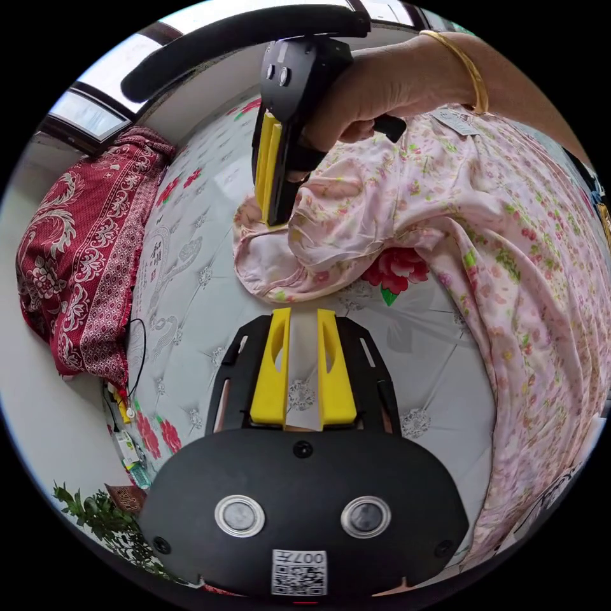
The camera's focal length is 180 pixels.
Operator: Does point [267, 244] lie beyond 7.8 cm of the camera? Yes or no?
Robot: yes
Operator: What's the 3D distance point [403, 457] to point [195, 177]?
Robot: 62 cm
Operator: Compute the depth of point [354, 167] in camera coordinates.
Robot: 16 cm
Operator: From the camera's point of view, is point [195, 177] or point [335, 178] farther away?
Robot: point [195, 177]
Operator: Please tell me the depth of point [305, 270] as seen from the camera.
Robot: 16 cm
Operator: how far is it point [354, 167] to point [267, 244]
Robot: 13 cm
